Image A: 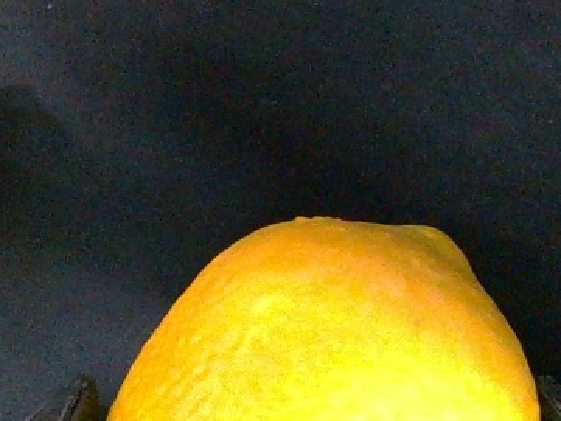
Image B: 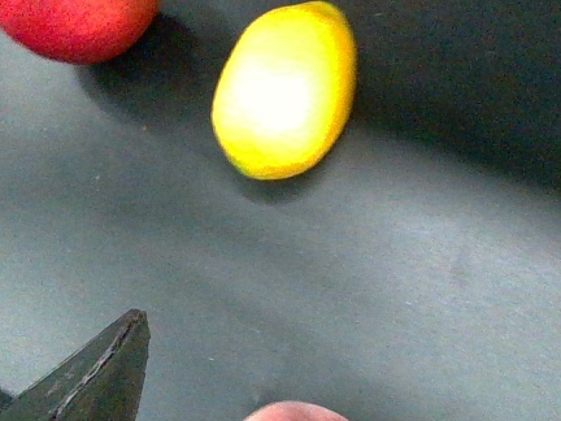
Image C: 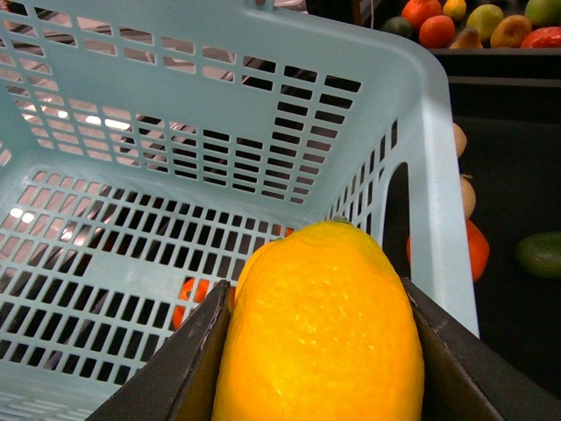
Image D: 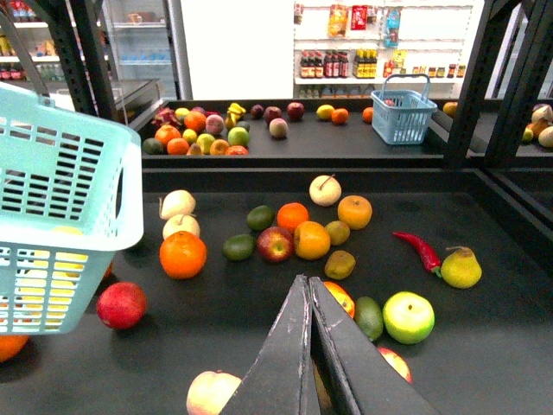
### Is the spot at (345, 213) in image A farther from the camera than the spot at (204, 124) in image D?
No.

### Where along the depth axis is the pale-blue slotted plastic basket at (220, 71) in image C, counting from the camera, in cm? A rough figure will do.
26cm.

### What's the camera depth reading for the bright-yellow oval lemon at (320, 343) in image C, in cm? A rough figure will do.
7cm.

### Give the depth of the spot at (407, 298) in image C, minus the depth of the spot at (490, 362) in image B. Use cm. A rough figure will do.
-12cm.

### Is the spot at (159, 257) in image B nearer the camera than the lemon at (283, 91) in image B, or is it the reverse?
The lemon at (283, 91) in image B.

